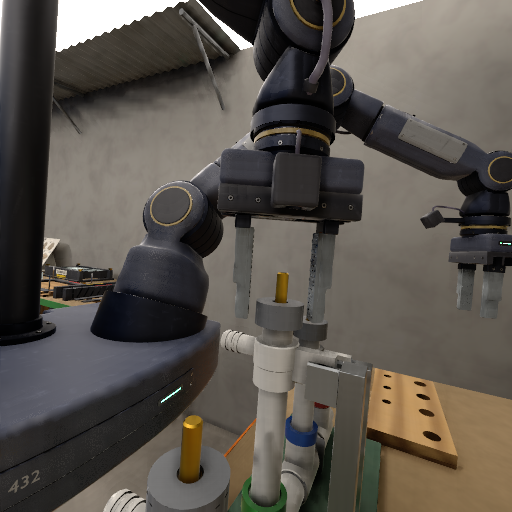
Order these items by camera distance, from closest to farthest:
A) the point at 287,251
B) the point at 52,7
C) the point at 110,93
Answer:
the point at 52,7
the point at 287,251
the point at 110,93

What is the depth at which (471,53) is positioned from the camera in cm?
120.6

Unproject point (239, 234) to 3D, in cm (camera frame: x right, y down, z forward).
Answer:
(-1.3, -1.7, 22.6)

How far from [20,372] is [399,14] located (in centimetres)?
186.6

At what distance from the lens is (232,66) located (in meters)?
1.724

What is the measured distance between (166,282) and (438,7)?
5.634 feet

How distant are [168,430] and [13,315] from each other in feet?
5.467

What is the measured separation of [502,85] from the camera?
1.159m

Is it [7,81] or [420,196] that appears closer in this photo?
[7,81]

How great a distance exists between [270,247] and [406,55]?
3.663 feet

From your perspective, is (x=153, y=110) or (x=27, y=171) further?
(x=153, y=110)

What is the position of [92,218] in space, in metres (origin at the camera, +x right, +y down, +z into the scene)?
(-1.323, -0.303, 2.283)

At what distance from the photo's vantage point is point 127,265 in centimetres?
41.0

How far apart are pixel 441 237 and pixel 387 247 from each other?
220 mm

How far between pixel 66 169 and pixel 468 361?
307.3cm

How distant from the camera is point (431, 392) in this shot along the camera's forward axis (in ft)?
2.065

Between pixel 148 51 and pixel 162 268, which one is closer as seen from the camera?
pixel 162 268

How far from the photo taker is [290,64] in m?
0.199

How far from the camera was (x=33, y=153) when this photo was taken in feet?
1.093

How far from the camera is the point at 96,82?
216.1 centimetres

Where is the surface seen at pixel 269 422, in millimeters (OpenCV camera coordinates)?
(11, 136, 230)

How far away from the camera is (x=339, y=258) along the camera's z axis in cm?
143.4

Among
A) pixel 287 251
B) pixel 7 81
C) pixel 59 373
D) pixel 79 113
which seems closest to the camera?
pixel 59 373
